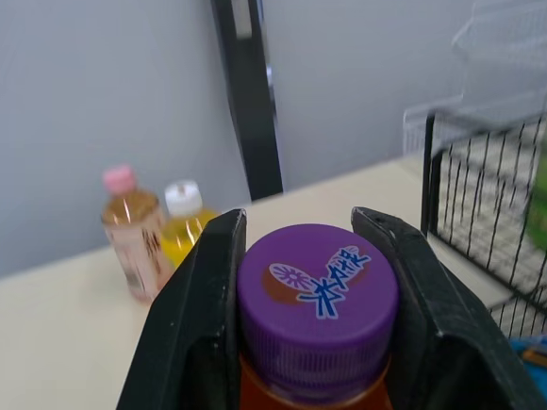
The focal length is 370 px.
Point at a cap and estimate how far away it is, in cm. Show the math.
Location: (318, 292)
Edge pixels: (240, 313), (395, 313)
Size in pixels = 395 - 240 = 155 px
True size ≈ 2.6 cm
Depth = focal length · true size / size in pixels = 370 · 2.6 / 155 = 6.2 cm
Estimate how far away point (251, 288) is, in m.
0.067
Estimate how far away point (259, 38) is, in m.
0.524
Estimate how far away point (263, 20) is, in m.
0.520
